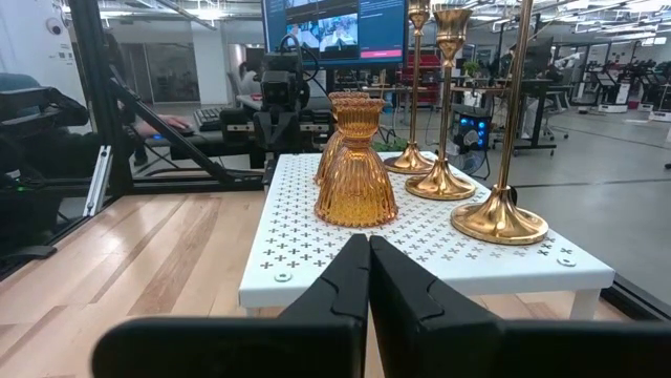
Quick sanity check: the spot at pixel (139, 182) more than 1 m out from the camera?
Nope
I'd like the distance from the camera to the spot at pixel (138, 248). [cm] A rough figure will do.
About 50 cm
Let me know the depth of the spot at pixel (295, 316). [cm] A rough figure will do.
About 6 cm
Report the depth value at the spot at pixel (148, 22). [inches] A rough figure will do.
About 143 in
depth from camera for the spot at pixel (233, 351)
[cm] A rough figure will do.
About 3 cm
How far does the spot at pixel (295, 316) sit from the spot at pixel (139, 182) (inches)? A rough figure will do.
About 32 in
